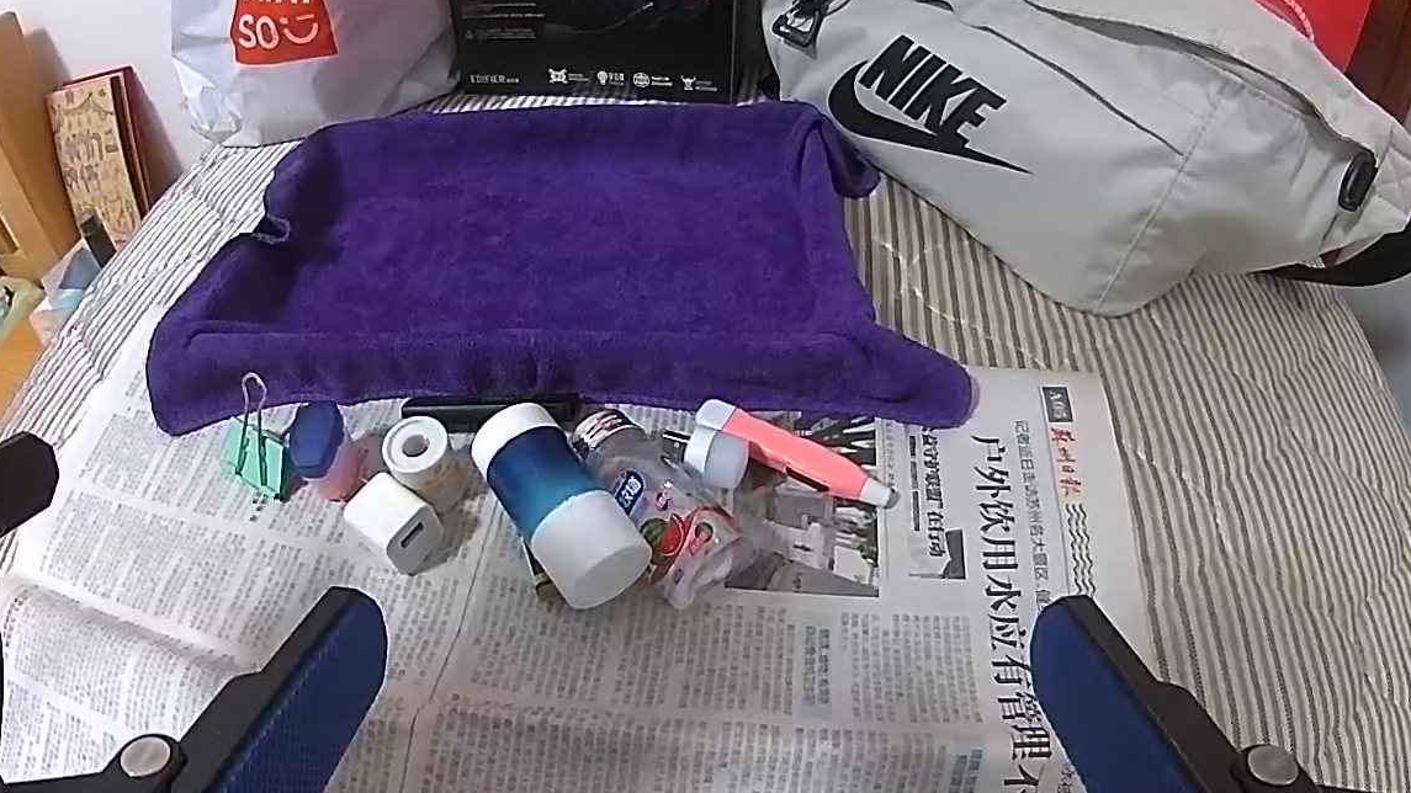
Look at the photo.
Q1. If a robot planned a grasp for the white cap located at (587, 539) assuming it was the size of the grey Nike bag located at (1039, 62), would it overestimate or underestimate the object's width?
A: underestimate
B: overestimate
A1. B: overestimate

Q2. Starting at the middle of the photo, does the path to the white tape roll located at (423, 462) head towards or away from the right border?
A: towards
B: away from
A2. B: away from

